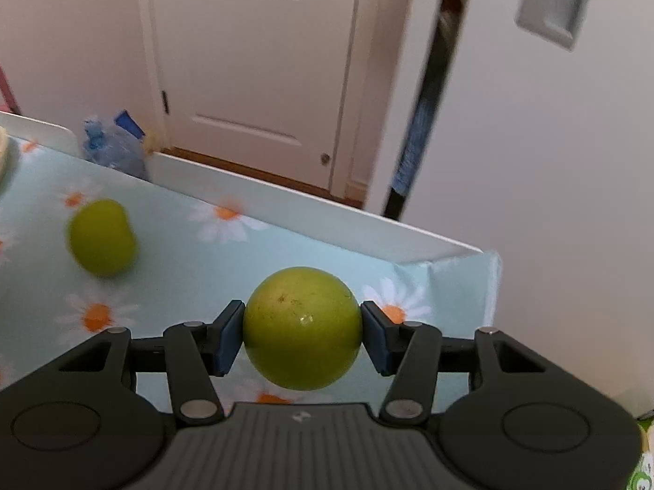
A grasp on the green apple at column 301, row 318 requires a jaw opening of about 42 mm.
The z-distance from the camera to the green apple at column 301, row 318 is 111 mm.
